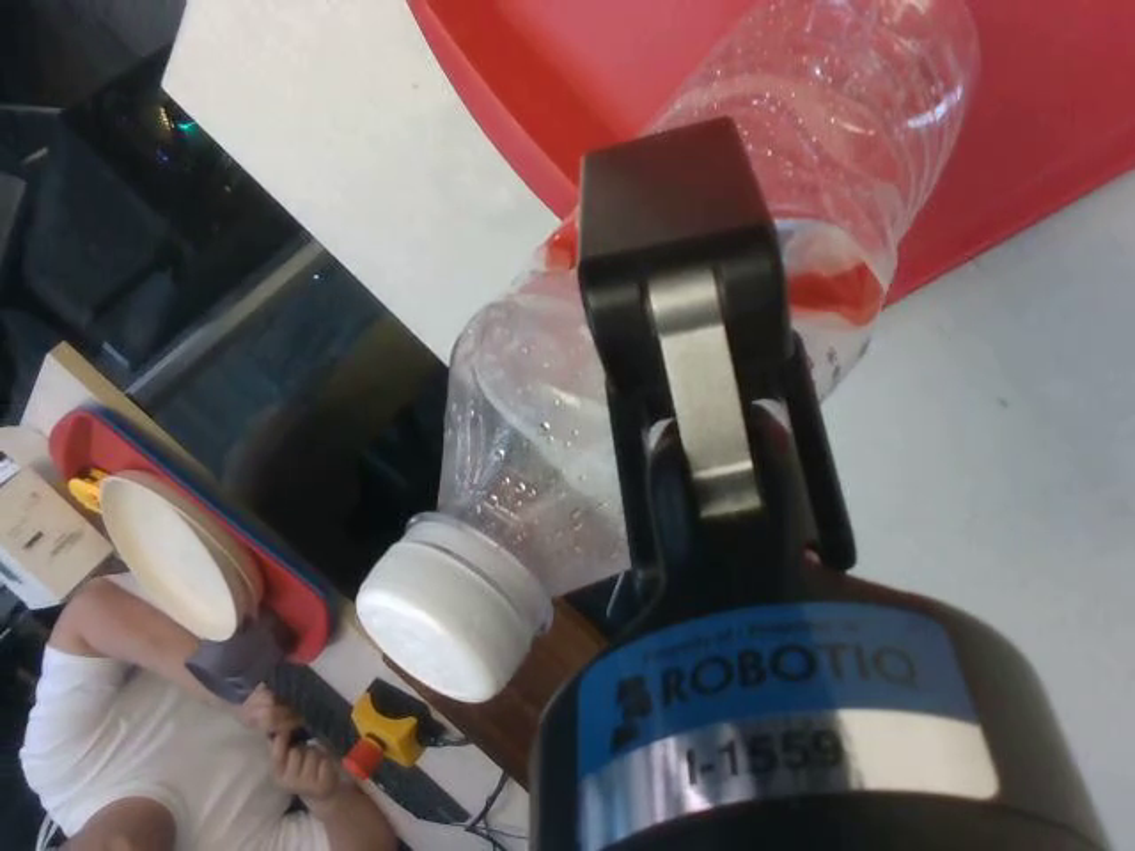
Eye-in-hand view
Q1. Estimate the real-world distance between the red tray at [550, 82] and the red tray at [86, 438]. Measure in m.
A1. 0.929m

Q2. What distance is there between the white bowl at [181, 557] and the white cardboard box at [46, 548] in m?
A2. 0.183m

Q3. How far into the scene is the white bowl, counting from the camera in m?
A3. 1.242m

